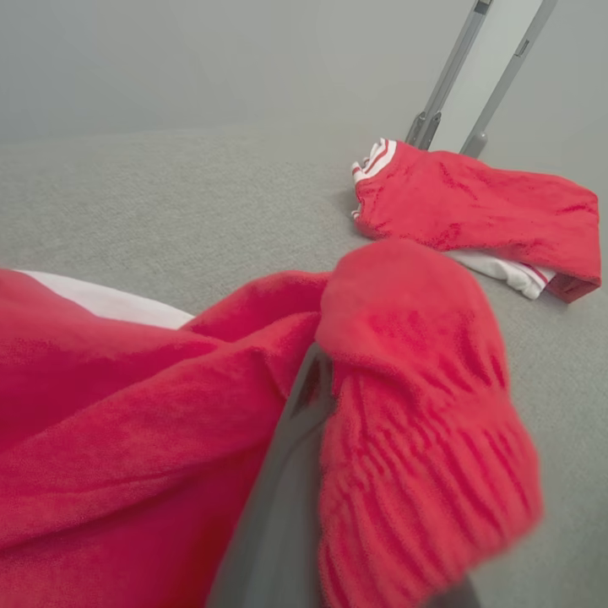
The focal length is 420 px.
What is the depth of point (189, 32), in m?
0.561
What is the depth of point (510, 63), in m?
0.936
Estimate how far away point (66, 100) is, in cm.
52.0
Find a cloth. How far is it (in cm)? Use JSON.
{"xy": [516, 216], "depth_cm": 33.6}
